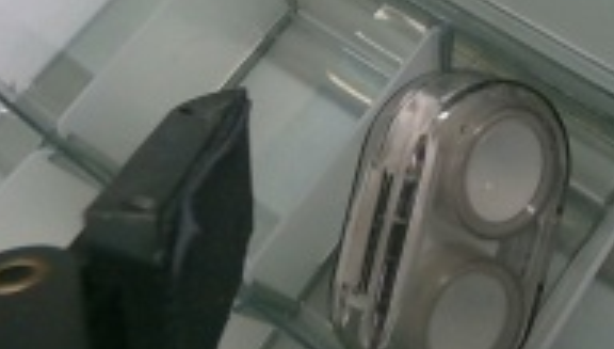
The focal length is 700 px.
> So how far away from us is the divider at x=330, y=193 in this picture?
13 centimeters.
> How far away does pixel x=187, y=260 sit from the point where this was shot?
7 centimeters.
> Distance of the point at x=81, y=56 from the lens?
19 centimeters.
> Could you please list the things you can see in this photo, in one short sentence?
A clear rounded case with two round pale discs, clear and pale dividers, and a dark gripper with a brass-coloured ring at its edge are in view.
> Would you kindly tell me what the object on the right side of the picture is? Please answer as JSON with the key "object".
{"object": "transparent rounded case with two round pale discs"}
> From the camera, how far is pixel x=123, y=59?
15 centimeters.
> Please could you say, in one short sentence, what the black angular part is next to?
The black angular part is next to a see-through, rounded object, to the left of it.
